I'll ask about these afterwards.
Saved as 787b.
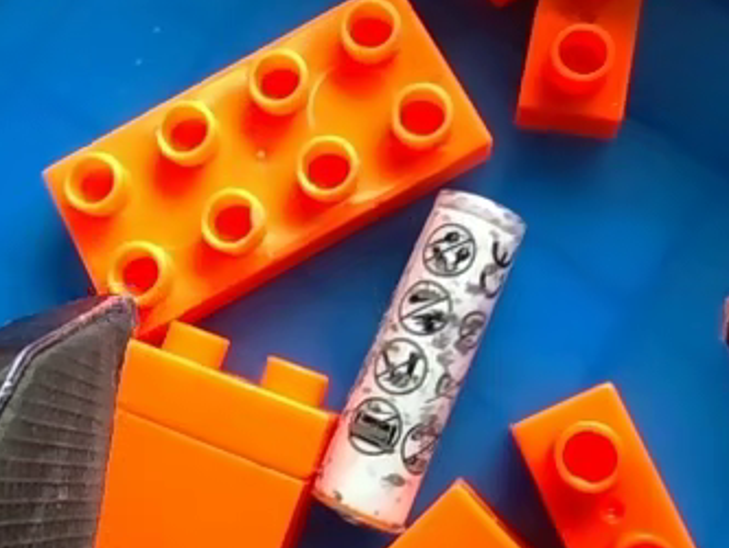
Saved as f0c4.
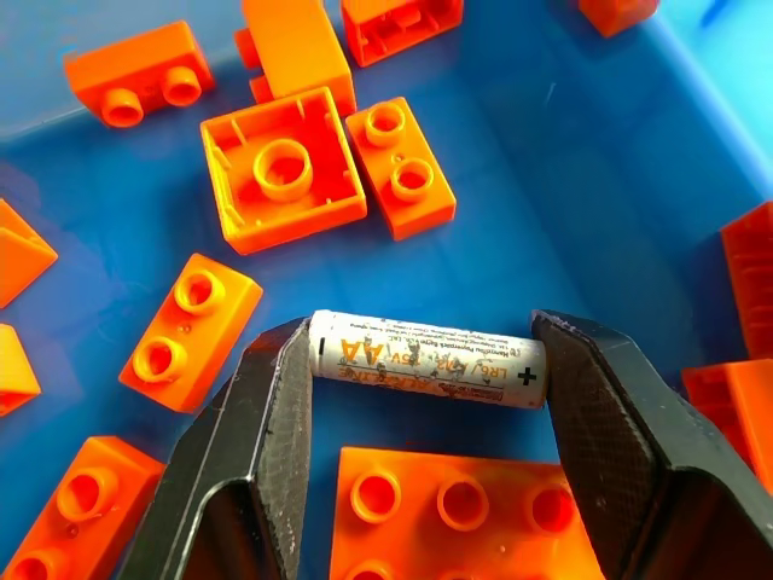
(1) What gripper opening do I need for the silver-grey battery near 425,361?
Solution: 0.014 metres
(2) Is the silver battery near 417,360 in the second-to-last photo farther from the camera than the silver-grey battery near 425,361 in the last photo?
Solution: yes
